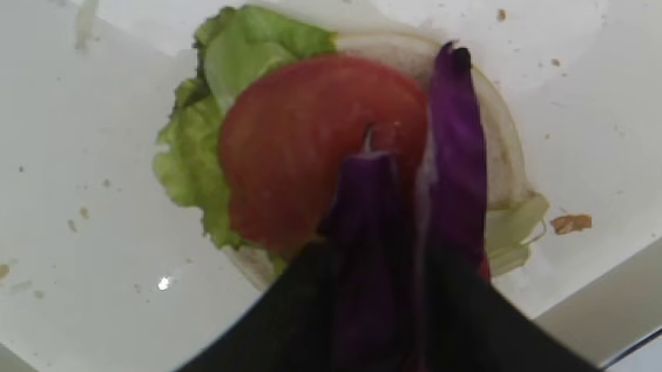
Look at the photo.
What lateral correction lines the TCP up with the purple cabbage at (406, 239), in inches?
Answer: right 0.2
Along the gripper's forward direction, how far do the fingertips have left to the purple cabbage at (406, 239), in inches? Digits only.
Answer: 0.5
For the gripper to line up with the tomato slices at (311, 150), what vertical move in the gripper's own frame is needed, in inches?
Answer: up 0.8
I need to center on the tomato slices at (311, 150). Shift left or right?
Answer: left
